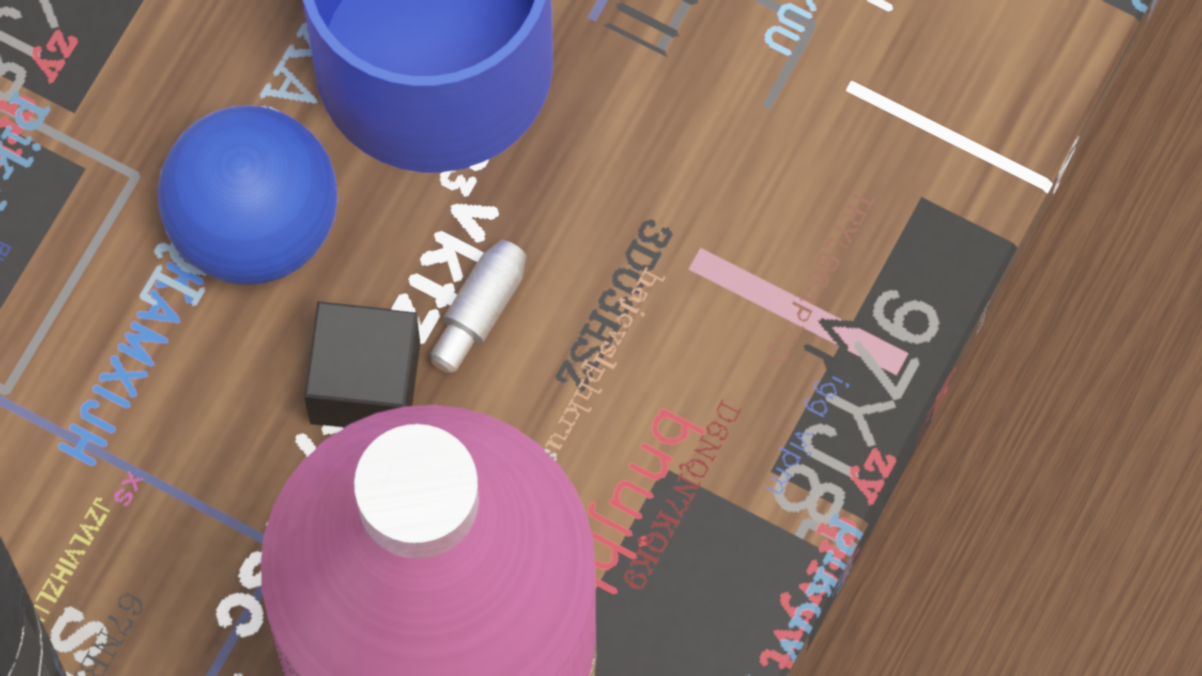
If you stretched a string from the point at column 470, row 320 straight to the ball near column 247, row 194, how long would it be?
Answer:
Around 0.3 feet.
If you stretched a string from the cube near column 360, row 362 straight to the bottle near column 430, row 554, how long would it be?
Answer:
Around 1.0 feet.
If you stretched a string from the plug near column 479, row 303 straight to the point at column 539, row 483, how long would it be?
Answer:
Around 0.9 feet.
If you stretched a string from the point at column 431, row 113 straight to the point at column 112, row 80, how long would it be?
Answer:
Around 0.4 feet.
